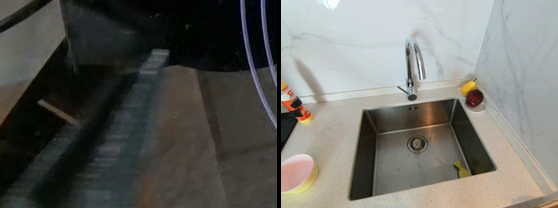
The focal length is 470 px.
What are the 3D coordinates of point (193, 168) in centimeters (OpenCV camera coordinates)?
(1.8, 2.1, 15.3)

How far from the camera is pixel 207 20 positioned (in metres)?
0.129

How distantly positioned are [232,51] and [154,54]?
0.073 feet

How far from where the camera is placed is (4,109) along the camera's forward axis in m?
0.140

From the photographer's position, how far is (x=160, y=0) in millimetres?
126

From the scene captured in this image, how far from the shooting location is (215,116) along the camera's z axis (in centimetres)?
14.4

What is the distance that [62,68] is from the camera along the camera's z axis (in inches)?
5.30

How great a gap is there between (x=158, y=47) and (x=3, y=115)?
0.151ft

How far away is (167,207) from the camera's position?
0.525 feet

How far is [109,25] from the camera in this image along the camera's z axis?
0.129 meters

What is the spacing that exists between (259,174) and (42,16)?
0.084 meters

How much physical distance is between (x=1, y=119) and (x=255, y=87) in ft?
0.235

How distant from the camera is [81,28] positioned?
129mm

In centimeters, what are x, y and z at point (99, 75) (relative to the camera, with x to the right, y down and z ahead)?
(-1.0, -0.8, 13.6)

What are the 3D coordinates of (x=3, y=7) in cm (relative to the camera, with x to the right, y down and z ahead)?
(-3.2, -2.4, 12.6)

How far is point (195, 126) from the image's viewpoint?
0.476ft
